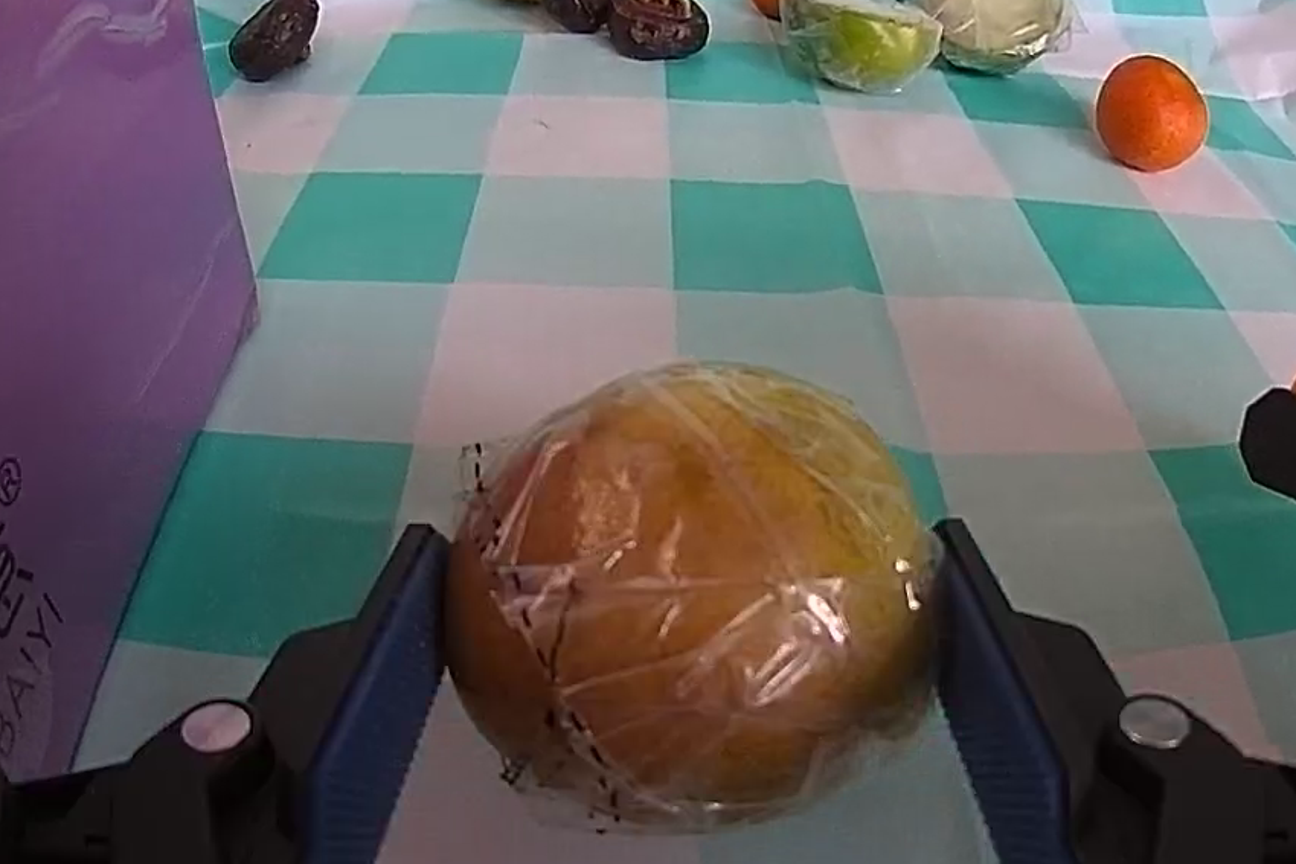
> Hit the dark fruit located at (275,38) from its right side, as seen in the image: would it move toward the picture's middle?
no
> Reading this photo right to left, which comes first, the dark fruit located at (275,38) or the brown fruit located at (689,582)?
the brown fruit
